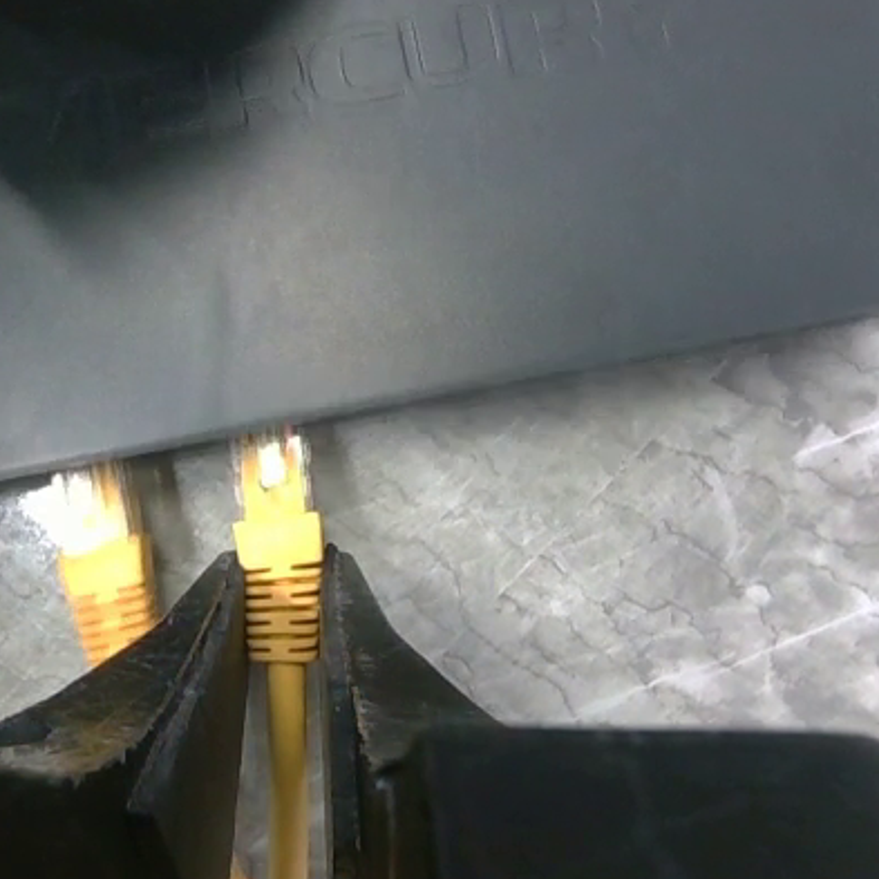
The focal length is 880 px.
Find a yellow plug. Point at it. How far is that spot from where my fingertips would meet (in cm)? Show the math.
Where the fingertips would meet: at (282, 574), depth ≈ 14.9 cm
Yellow plug: at (106, 560), depth ≈ 13.9 cm
Forward = object depth - fingertip depth = 13.9 - 14.9 = -1.0 cm
Right of the fingertips ≈ -2.7 cm
Down from the fingertips ≈ -0.3 cm
Total distance = sqrt(forward^2 + right^2 + down^2) = sqrt((-1.0)^2 + (-2.7)^2 + (-0.3)^2) = 2.9 cm
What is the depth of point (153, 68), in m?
0.13
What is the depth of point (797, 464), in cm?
15.1
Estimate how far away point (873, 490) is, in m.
0.15
